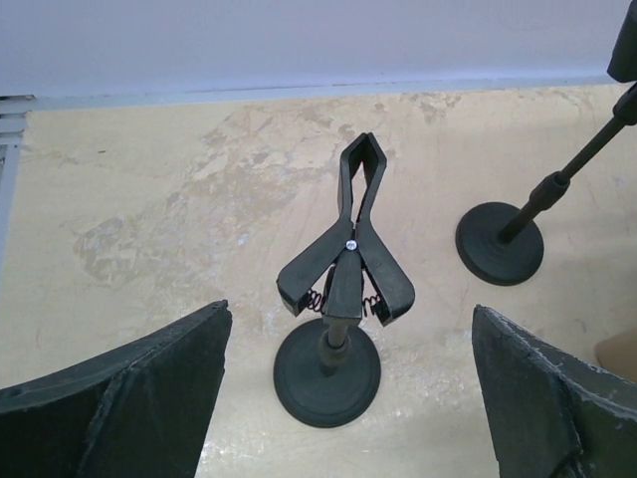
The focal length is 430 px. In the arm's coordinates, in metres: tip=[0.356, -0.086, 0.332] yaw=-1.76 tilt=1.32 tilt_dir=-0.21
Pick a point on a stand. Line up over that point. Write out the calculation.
Stand: at (311, 385)
Going straight down, the gripper lands at: (350, 319)
Error right in the picture ≈ -0.019 m
Error up in the picture ≈ 0.021 m, after correcting for the viewing angle (in raw pixels, the point is below the landing spot)
Picture right, in the arm's axes = (cos(yaw), sin(yaw)) = (cos(-1.76), sin(-1.76)) = (-0.188, -0.982)
Picture up, in the arm's axes = (-sin(yaw), cos(yaw)) = (0.982, -0.188)
Move = error right × picture right + error up × picture up = -0.019 × (-0.188, -0.982) + 0.021 × (0.982, -0.188) = (0.024, 0.015) m
New position = tip + move = (0.356, -0.086) + (0.024, 0.015) = (0.380, -0.071) m
Length of the move = √(0.024² + 0.015²) = 0.028 m
Lined up before the move (within 0.02 m)? 0.028 ≥ 0.02, so no
